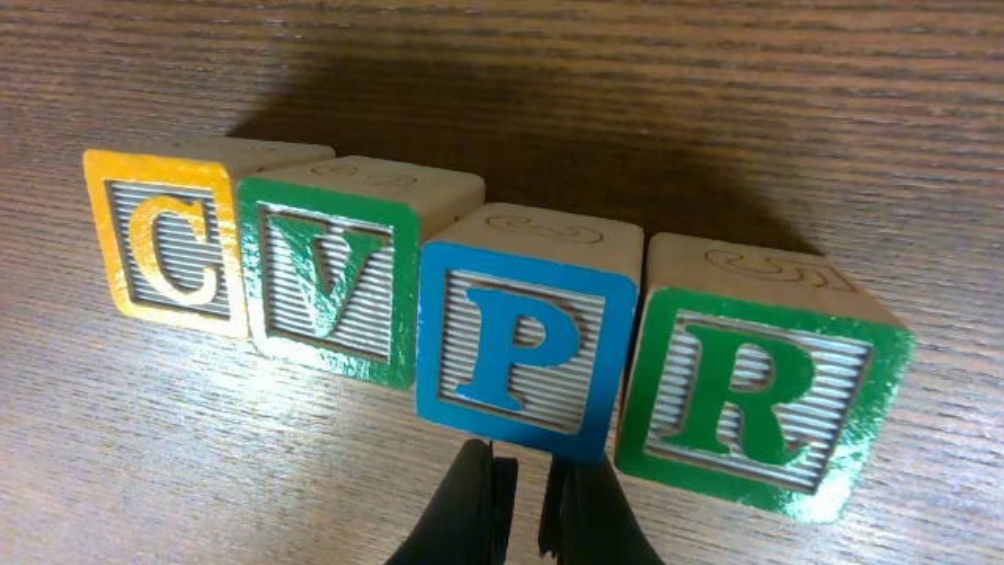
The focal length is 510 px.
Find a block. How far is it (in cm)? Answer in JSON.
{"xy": [772, 352], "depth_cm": 6.3}
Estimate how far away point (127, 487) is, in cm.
16.4
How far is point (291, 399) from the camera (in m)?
0.13
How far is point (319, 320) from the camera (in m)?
0.08
